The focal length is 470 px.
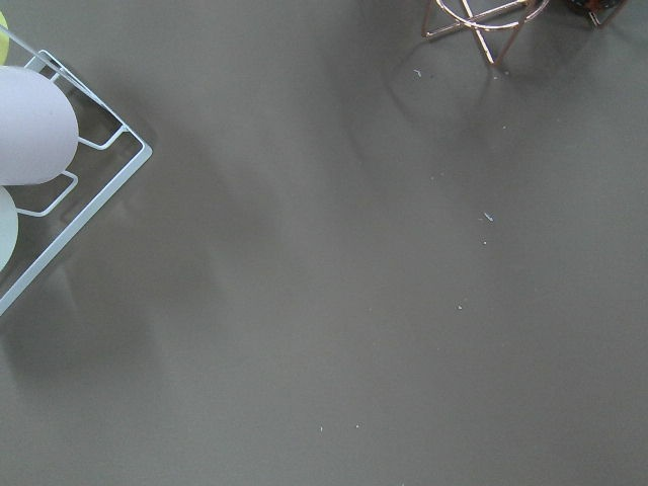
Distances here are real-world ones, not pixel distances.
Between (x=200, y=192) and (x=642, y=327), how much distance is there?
35.2 centimetres

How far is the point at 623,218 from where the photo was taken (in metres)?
0.35

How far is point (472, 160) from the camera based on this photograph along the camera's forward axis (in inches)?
14.50

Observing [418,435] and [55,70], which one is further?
[55,70]

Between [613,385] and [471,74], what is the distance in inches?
10.18

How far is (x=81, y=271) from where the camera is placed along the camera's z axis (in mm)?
383

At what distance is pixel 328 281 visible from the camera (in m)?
0.37

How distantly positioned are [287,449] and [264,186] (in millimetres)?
203

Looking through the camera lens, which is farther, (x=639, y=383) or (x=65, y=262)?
(x=65, y=262)

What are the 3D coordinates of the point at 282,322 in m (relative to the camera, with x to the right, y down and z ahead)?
(-0.032, 0.060, 0.365)

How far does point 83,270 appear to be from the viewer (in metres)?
0.38

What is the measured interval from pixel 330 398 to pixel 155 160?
238mm

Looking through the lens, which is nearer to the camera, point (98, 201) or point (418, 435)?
point (418, 435)

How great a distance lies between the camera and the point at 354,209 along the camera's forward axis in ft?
1.22

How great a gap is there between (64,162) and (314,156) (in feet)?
0.59

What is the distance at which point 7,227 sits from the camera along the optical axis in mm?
319

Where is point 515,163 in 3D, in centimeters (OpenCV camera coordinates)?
(14.9, -6.3, 36.5)

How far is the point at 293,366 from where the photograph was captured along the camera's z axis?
361mm

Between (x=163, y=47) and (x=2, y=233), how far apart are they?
0.20 meters

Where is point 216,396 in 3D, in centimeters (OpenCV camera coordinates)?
(-8.3, 11.7, 36.3)

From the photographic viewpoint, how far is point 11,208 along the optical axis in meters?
0.32
